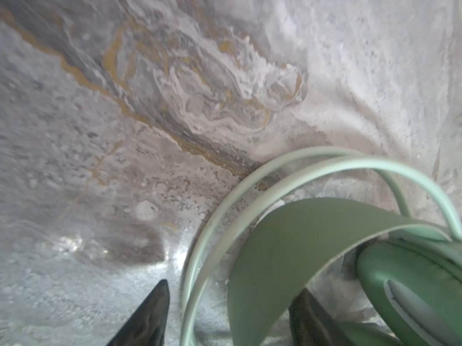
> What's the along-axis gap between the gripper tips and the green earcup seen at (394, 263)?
~3.0 centimeters
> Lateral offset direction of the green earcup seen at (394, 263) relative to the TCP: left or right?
right
